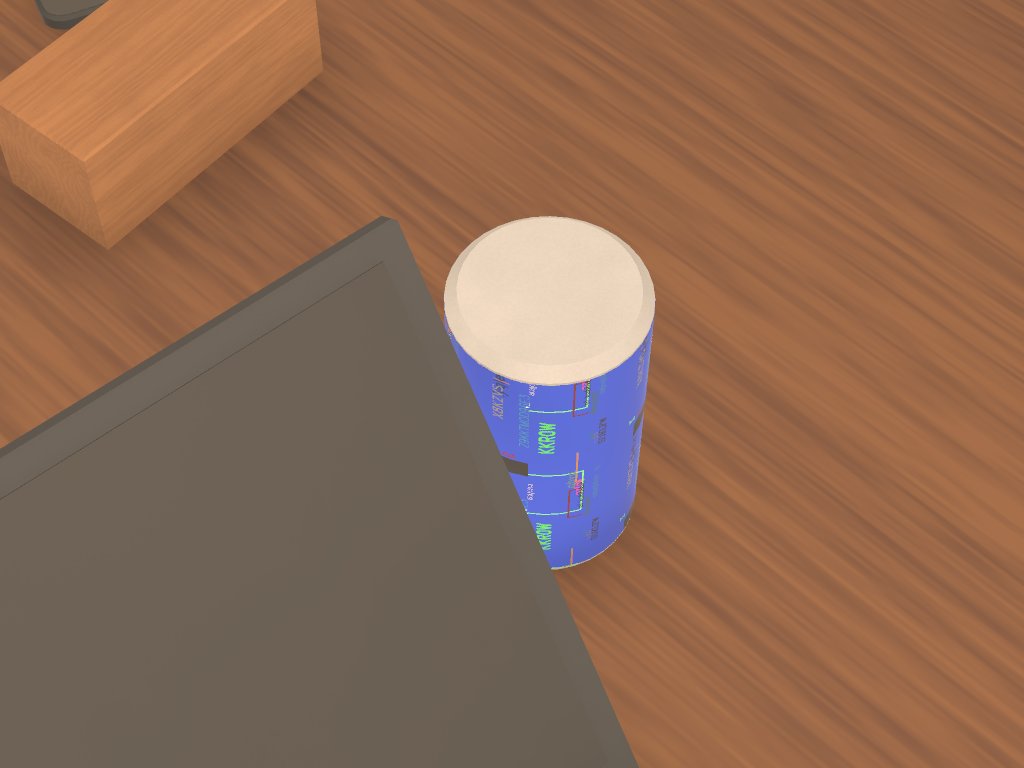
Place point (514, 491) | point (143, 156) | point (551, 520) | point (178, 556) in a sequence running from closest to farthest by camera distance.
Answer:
point (178, 556)
point (514, 491)
point (551, 520)
point (143, 156)

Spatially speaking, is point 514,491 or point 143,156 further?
point 143,156

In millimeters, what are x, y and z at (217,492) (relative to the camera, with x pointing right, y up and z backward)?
(-80, -29, -514)

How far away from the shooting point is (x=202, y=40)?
2.441ft

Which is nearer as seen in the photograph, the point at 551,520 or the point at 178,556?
the point at 178,556

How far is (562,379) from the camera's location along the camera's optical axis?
57.1 centimetres

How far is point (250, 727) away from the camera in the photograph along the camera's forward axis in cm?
53.4

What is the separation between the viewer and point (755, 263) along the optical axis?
0.749 meters

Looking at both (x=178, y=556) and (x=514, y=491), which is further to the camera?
(x=514, y=491)

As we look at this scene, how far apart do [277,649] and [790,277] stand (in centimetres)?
29.9

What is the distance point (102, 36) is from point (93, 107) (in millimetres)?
38

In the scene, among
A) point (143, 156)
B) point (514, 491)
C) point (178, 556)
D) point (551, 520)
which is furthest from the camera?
point (143, 156)

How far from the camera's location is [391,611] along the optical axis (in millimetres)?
551

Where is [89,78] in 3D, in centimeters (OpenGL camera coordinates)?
(-16.3, 11.8, -73.2)

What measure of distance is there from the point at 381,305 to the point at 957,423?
27.1cm

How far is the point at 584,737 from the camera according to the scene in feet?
1.965

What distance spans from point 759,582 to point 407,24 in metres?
0.307

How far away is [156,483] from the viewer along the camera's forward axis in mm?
504

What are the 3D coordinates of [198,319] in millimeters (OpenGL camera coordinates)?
(-121, 25, -733)

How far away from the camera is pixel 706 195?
77.0 centimetres

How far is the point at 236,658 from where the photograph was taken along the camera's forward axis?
527 millimetres

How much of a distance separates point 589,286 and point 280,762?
0.172 metres

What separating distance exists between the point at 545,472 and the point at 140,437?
0.518 ft
